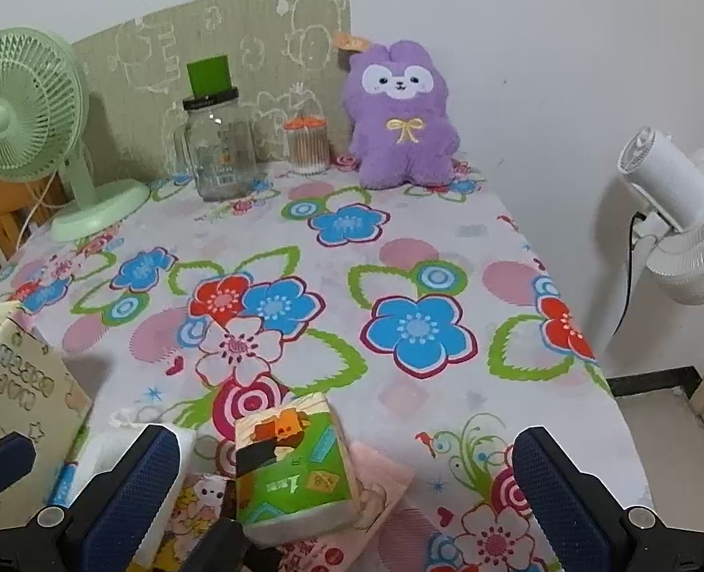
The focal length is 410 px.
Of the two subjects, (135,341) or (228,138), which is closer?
(135,341)

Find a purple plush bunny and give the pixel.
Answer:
(401,117)

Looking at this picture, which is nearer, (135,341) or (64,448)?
(64,448)

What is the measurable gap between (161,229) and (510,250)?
15.51 inches

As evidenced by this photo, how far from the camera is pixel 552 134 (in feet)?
1.906

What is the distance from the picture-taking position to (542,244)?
27.66 inches

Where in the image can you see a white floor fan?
(699, 219)

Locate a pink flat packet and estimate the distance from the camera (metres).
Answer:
[349, 556], 0.153 metres

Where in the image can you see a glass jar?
(216, 153)

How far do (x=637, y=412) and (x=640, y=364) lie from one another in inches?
6.14

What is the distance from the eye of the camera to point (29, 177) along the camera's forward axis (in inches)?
15.83

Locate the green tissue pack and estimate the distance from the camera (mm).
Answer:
(297, 467), 169 mm

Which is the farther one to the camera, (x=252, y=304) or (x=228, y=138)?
(x=228, y=138)

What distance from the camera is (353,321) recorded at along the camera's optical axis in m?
0.295

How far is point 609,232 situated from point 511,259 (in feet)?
1.629

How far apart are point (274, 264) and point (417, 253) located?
130 millimetres

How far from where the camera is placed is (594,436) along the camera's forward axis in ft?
0.649

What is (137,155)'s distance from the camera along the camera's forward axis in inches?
23.62

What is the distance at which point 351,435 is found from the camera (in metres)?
0.218

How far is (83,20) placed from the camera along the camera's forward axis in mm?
445

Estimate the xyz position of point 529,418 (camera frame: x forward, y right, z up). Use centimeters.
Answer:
(21.6, 10.5, -7.7)

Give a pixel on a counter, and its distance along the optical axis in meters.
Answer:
[415,252], 0.366 meters

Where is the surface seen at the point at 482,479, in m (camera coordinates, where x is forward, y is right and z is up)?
(0.188, 0.069, -0.100)
